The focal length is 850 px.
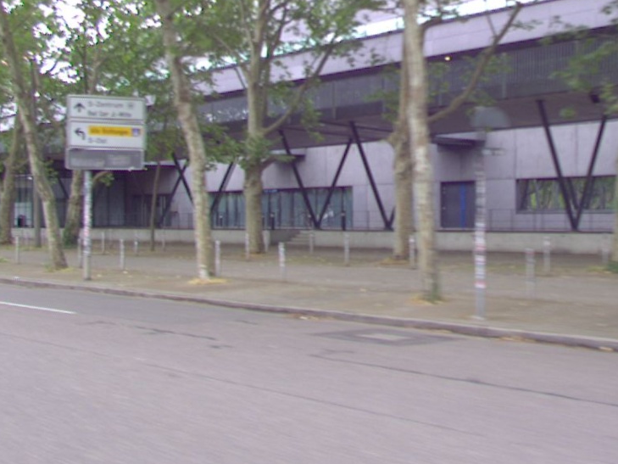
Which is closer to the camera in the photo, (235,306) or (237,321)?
(237,321)

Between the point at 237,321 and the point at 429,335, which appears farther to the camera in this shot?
the point at 237,321

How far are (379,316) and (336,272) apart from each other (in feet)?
33.2

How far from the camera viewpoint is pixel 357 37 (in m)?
28.0

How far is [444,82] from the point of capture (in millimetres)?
31592

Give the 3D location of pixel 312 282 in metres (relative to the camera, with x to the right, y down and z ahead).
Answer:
(0.12, 1.19, 20.63)

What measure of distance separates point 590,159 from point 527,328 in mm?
30837

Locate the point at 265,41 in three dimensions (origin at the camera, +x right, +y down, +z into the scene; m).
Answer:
(-1.53, -6.78, 31.25)

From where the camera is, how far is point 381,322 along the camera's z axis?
13474mm

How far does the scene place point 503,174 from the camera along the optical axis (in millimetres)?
44184

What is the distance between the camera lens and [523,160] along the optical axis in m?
43.3

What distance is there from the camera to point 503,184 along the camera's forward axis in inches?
1740

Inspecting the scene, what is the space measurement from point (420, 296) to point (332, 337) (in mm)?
5162

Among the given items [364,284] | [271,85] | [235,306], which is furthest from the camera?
[271,85]

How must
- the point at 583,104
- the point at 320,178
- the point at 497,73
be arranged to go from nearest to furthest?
the point at 497,73, the point at 583,104, the point at 320,178

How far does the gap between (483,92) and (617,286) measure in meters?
14.2

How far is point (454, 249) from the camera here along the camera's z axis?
31.4 m

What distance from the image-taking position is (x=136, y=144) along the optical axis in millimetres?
22997

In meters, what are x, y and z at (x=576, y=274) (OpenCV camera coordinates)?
(6.51, 1.02, 20.00)

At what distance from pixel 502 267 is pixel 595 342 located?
44.0 feet

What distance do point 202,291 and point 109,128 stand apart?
583 centimetres

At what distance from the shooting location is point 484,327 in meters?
12.1

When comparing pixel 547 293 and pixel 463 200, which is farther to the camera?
pixel 463 200
